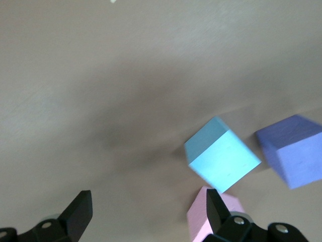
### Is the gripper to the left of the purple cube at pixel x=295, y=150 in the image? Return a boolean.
True

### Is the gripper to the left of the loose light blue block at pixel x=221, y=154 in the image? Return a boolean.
True

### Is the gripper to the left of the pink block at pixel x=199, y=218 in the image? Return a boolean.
True

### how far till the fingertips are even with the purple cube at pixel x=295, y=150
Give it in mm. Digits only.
55

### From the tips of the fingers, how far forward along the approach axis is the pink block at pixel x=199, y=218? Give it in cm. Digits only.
9.7

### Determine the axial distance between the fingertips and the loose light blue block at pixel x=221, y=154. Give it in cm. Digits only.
6.3

